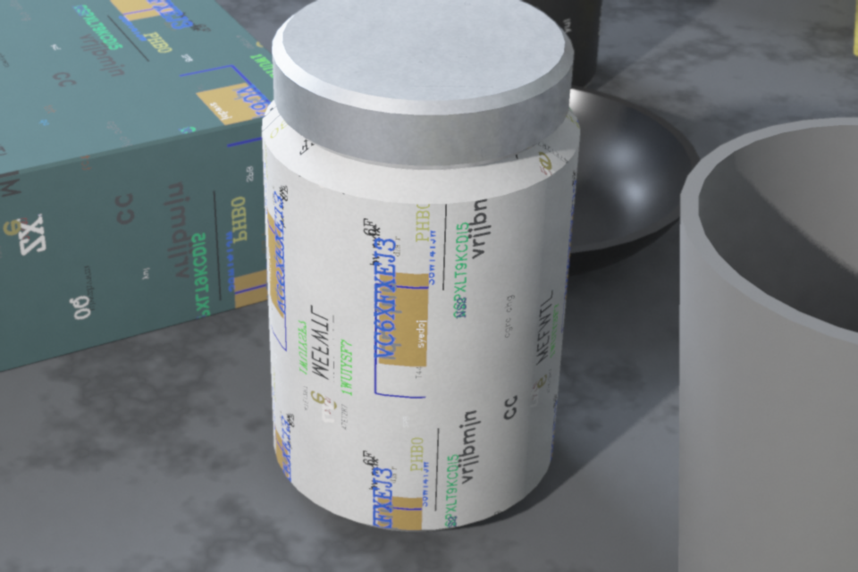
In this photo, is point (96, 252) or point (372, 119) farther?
point (96, 252)

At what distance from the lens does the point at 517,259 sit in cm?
32.3

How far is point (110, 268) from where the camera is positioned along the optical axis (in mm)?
409

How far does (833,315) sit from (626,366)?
11.1cm

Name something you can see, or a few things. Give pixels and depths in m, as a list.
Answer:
- jar (417,254): 0.314 m

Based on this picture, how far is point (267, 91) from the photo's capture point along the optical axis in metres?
0.42

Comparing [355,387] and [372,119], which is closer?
[372,119]

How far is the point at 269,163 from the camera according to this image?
0.33 m

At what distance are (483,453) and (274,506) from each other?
2.15 inches

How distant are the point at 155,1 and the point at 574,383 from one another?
0.566 ft

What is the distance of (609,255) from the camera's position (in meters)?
0.43

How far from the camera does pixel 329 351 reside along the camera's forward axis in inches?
13.16

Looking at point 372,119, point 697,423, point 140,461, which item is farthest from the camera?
point 140,461

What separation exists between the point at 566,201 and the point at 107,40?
0.17 meters

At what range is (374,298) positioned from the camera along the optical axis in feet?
1.05

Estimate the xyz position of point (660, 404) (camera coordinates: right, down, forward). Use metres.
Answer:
(0.059, 0.030, 0.405)

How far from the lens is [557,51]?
321mm

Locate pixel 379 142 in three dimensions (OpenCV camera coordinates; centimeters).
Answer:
(-1.0, -2.8, 30.5)
